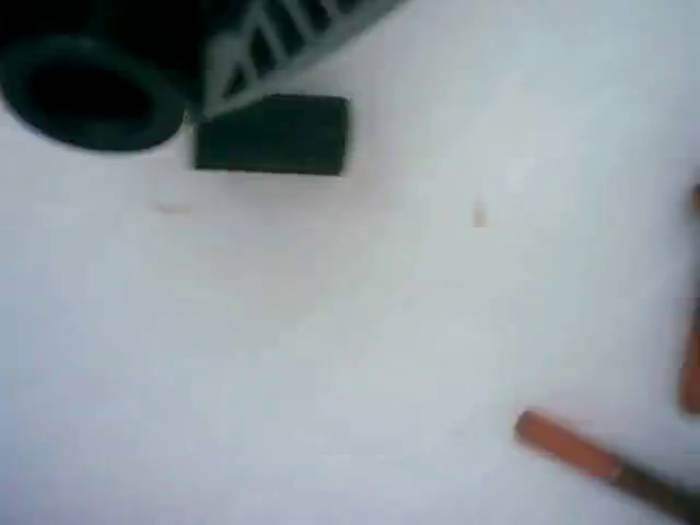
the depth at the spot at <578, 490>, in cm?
20.4 centimetres
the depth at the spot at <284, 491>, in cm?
20.5 centimetres
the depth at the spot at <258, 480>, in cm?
20.6 centimetres
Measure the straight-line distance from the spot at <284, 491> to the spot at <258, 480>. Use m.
0.012 metres
